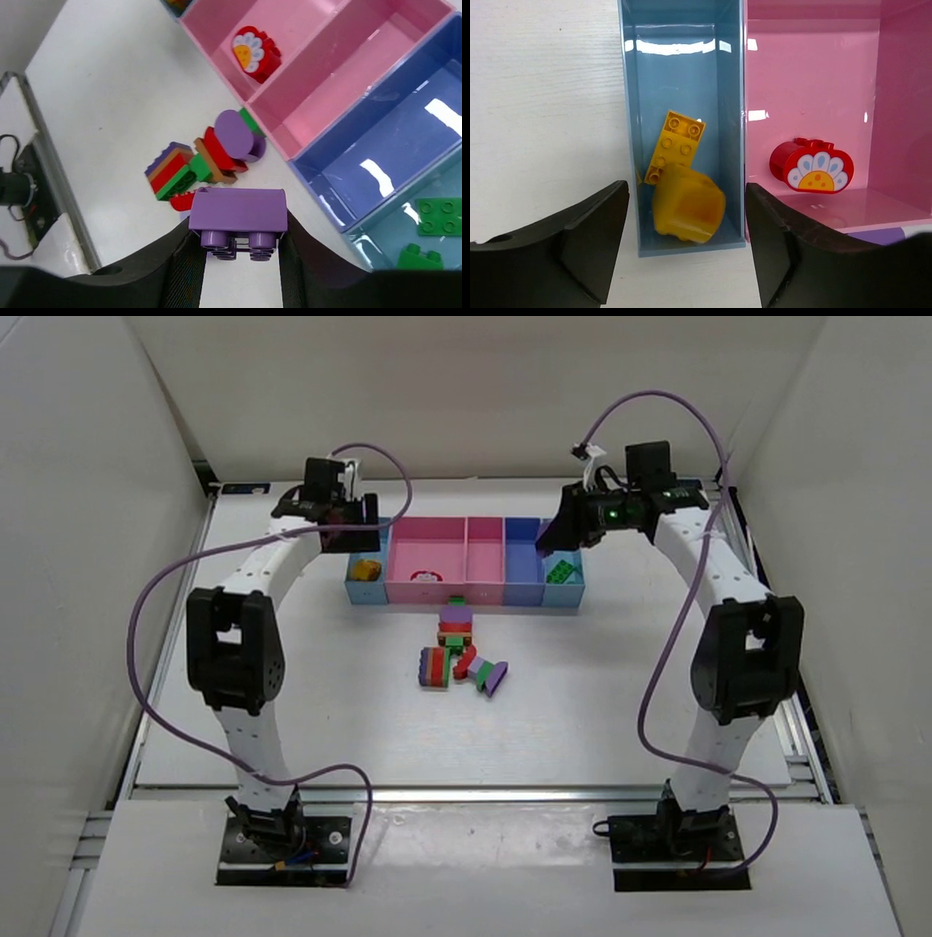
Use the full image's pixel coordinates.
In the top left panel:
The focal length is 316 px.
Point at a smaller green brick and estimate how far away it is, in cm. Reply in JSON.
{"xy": [418, 256], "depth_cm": 25.0}
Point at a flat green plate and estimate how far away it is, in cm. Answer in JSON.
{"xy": [461, 216], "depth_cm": 25.6}
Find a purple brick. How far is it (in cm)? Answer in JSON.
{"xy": [238, 208], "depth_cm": 10.4}
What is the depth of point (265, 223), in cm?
10.1
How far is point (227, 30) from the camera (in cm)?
40.6
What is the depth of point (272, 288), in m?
0.347
